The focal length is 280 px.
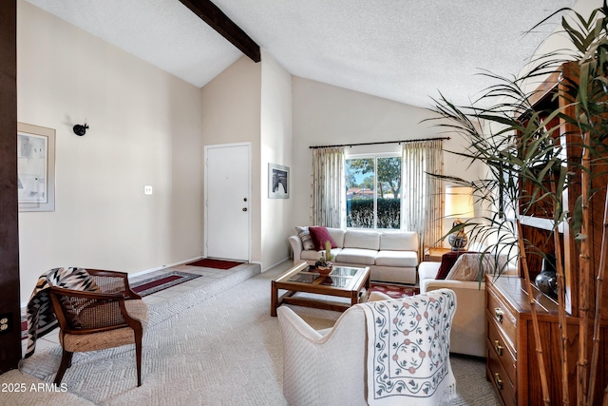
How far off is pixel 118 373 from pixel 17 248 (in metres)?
1.14

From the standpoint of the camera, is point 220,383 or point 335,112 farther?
point 335,112

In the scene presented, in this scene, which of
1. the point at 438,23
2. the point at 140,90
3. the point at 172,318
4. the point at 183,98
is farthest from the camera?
the point at 183,98

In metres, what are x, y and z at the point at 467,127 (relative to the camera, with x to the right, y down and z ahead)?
(0.72, -0.33, 1.23)

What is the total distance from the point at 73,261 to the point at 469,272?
408cm

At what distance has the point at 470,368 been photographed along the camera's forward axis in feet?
6.82

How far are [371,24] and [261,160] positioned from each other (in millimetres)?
2562

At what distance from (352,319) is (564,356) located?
0.72 meters

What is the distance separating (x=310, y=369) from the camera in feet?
4.42

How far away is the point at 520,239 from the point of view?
1.07m

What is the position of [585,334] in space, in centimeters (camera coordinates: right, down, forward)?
(91, 42, 92)

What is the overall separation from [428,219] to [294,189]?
2.54 meters

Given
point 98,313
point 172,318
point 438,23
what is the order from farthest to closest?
point 172,318, point 438,23, point 98,313

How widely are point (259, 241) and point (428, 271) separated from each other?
8.57ft

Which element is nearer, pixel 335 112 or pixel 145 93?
pixel 145 93

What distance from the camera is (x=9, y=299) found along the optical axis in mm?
1950

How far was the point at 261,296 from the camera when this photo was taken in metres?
3.58

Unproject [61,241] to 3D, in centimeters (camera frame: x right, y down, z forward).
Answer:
(-268, 42, 312)

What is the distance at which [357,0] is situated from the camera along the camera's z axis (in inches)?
96.7

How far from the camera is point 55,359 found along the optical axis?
210 centimetres

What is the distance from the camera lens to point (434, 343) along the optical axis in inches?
48.4

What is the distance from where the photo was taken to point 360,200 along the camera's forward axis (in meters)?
5.34

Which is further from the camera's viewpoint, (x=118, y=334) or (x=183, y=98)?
(x=183, y=98)
